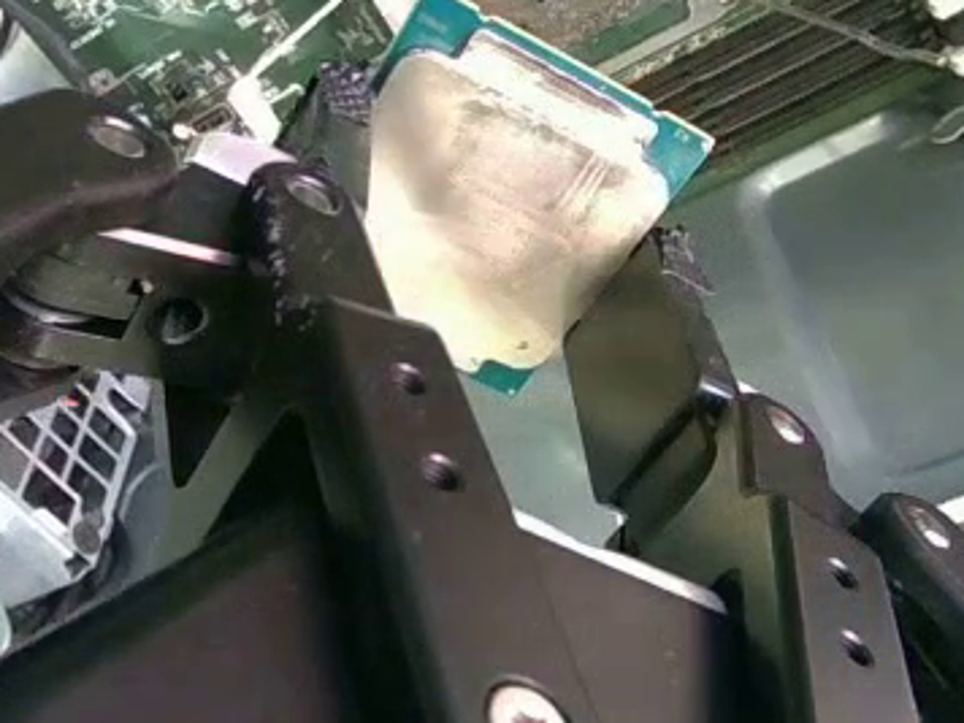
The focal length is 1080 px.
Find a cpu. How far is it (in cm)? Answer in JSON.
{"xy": [507, 209], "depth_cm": 14.6}
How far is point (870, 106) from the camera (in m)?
0.323
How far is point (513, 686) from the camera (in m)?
0.064
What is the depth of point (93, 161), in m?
0.099
